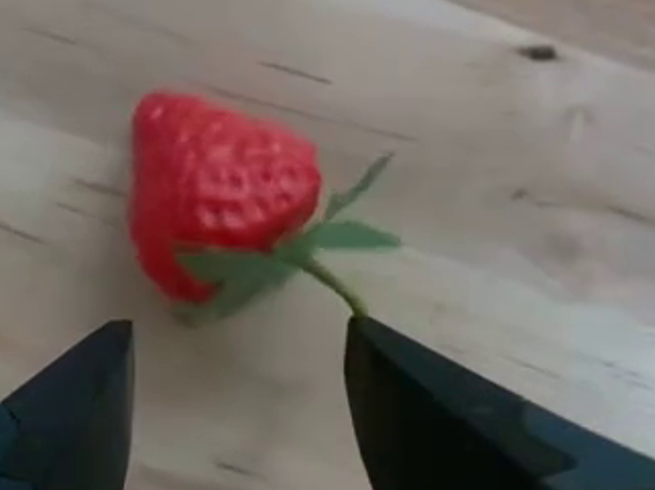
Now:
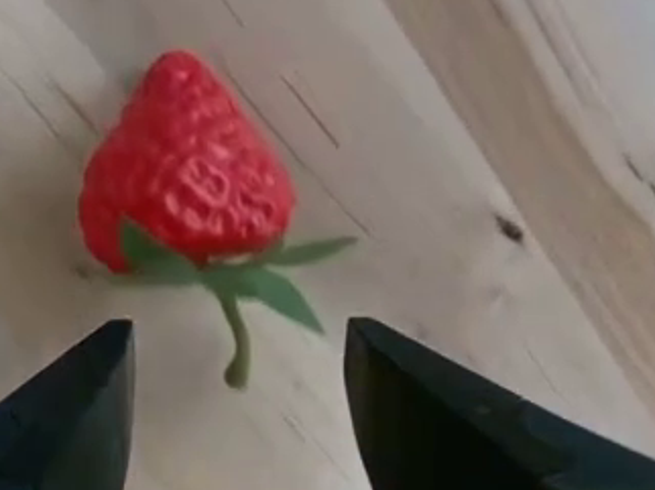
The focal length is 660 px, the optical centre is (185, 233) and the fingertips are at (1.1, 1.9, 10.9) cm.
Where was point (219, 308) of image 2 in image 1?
[310, 276]
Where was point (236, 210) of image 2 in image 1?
[264, 190]
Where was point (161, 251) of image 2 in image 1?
[225, 260]
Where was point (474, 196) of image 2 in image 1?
[484, 46]
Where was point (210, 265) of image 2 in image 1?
[277, 247]
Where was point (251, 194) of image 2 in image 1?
[268, 169]
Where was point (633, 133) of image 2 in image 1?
out of view
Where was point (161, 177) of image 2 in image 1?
[185, 202]
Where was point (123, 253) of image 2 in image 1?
[195, 280]
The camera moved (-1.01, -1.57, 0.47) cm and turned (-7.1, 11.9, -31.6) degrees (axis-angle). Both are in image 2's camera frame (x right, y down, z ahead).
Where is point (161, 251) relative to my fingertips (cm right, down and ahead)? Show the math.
Match in image 1: (225, 260)
Lens distortion: small
Without the rotation = (225, 260) rotated by (7.1, -11.9, 31.6) degrees = (96, 162)
Shift in y = 162 − 251 = -89 px
Pixels from centre = 162 − 233 = -71 px
Depth = (focal length × move down − pixels from centre × move ahead) ÷ shift = (660 × (-1.57) − (-71) × 0.47) ÷ (-89) = (-1036.2 − (-33.37)) ÷ (-89) = -1002.83 ÷ (-89) = 11.3 cm
Right of the camera = (x − centre x) × depth ÷ focal length = (161 − 185) × 11.3 ÷ 660 = -0.4 cm
Down from the camera = (y − centre y) × depth ÷ focal length = (251 − 233) × 11.3 ÷ 660 = 0.3 cm
Offset = (right, down, depth) − fingertips = (-0.4, 0.3, 11.3) − (1.1, 1.9, 10.9) = (-1.5, -1.6, 0.4) cm
Would closing now pinch that exact spot? maybe
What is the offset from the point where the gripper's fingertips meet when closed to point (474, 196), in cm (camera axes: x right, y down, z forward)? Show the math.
Match in image 1: (484, 46)
Lens distortion: small
Without the rotation = (484, 46) rotated by (7.1, -11.9, 31.6) degrees = (413, 119)
Shift in y = 119 − 196 = -77 px
Pixels from centre = 119 − 233 = -114 px
Depth = (focal length × move down − pixels from centre × move ahead) ÷ shift = (660 × (-1.57) − (-114) × 0.47) ÷ (-77) = (-1036.2 − (-53.58)) ÷ (-77) = -982.62 ÷ (-77) = 12.8 cm
Right of the camera = (x − centre x) × depth ÷ focal length = (474 − 185) × 12.8 ÷ 660 = 5.6 cm
Down from the camera = (y − centre y) × depth ÷ focal length = (196 − 233) × 12.8 ÷ 660 = -0.7 cm
Offset = (right, down, depth) − fingertips = (5.6, -0.7, 12.8) − (1.1, 1.9, 10.9) = (4.5, -2.6, 1.9) cm
Would closing now pinch that exact spot? no
